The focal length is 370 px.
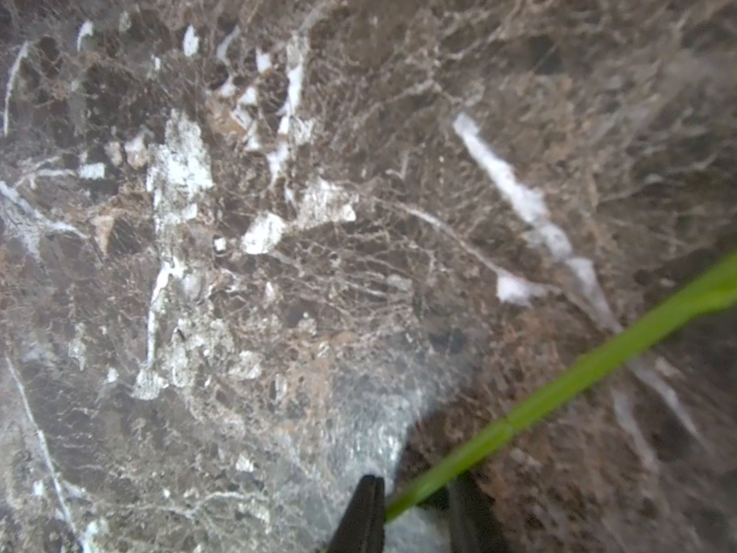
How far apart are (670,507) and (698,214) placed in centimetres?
5.9

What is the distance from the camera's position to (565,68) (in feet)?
0.266

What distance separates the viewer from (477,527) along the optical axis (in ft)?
0.233

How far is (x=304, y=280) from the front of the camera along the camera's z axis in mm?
118

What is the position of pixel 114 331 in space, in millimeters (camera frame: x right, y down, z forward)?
(-101, 21, 164)

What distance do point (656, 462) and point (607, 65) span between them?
82mm

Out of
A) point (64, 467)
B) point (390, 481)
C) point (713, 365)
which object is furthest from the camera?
point (64, 467)

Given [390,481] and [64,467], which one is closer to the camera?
[390,481]

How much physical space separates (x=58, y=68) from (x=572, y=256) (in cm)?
21.4

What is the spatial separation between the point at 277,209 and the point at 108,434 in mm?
122

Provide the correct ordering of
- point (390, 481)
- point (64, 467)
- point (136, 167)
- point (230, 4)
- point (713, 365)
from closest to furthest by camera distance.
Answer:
point (713, 365), point (390, 481), point (230, 4), point (136, 167), point (64, 467)

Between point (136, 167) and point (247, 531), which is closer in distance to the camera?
point (247, 531)

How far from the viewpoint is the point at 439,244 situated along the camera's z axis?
0.317ft

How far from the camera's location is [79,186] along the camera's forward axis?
6.74 inches

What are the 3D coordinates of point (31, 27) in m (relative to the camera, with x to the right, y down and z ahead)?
(-0.145, -0.101, 0.183)

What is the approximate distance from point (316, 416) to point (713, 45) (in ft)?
0.424

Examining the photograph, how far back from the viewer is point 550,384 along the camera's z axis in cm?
8.4

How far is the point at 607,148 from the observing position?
0.077 m

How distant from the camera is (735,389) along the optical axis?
0.067 m

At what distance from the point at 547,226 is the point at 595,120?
24 mm

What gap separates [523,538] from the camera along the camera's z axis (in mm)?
88

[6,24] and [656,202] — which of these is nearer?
[656,202]

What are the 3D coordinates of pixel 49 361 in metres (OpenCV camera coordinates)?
(-0.143, 0.036, 0.187)
